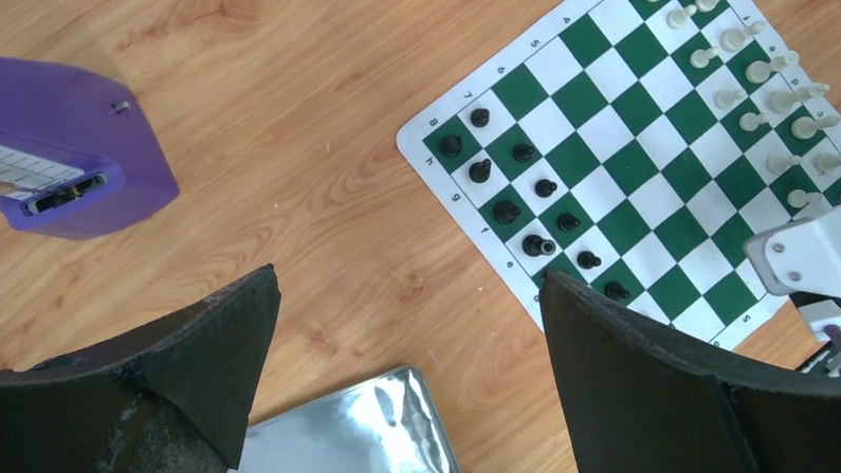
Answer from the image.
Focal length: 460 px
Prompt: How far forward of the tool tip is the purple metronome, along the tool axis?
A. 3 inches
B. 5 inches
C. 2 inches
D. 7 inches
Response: B

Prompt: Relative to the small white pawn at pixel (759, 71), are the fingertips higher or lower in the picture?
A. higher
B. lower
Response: B

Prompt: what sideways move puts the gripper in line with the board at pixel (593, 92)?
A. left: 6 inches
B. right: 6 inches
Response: B

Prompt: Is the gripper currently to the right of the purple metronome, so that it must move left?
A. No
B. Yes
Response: B

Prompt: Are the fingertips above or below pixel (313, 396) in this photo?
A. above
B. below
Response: A

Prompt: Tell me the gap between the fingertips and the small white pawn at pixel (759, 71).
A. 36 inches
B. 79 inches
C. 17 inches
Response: C

